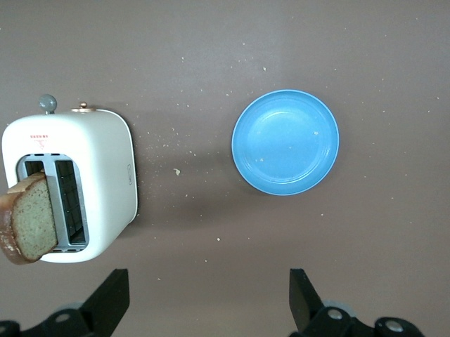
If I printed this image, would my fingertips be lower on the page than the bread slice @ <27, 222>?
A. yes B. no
A
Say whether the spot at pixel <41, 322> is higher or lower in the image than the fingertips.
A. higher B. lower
B
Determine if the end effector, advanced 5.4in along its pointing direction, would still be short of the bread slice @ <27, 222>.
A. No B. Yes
B
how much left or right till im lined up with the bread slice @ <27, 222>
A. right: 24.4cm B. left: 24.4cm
B
